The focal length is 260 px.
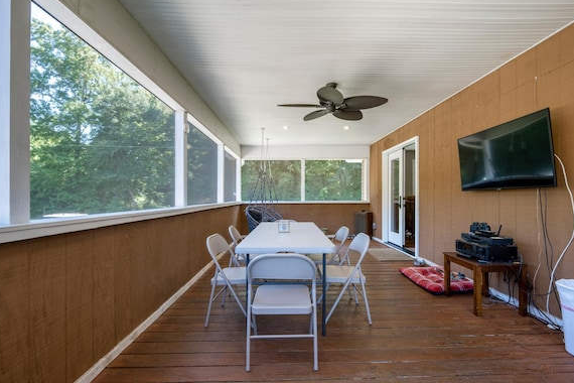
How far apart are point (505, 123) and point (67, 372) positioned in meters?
4.02

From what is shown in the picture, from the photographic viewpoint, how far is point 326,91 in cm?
293

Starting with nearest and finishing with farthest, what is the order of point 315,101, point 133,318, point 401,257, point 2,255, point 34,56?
point 2,255 → point 34,56 → point 133,318 → point 315,101 → point 401,257

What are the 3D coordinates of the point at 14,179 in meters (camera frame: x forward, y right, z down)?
(1.24, -1.29, -0.05)

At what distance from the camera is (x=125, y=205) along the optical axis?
7.38ft

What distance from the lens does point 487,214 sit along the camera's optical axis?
9.91ft

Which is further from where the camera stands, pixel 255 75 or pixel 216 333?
pixel 255 75

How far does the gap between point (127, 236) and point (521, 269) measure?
3.54 meters

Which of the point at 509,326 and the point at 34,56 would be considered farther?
the point at 509,326

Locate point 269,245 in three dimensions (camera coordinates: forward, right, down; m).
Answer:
(2.06, -0.14, 0.44)

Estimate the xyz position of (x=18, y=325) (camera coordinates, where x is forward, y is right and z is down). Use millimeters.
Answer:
(1207, -1250, 623)

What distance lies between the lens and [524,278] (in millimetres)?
2404

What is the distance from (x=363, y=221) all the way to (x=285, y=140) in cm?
303

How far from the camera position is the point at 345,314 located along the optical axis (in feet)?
8.25

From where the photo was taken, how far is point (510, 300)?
269 centimetres

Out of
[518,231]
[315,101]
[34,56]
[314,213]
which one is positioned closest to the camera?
[34,56]

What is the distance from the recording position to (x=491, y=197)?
296cm

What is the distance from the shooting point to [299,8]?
205cm

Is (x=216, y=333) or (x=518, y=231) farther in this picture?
(x=518, y=231)

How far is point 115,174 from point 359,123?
445cm

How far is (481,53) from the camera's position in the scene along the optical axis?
2.65 meters

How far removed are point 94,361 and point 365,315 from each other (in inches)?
86.1

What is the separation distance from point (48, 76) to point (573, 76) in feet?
12.6
